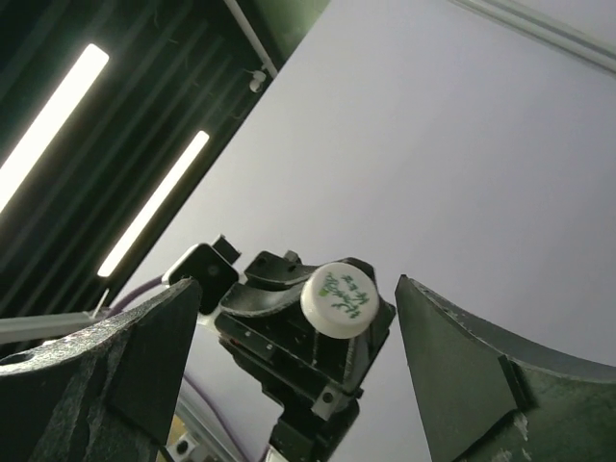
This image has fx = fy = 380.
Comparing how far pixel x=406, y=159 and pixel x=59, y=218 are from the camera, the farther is pixel x=59, y=218.
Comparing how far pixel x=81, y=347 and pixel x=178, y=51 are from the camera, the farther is pixel x=178, y=51.
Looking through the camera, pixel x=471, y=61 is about 735 mm away.
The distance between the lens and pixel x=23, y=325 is 742 mm.
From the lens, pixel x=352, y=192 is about 760 mm away.
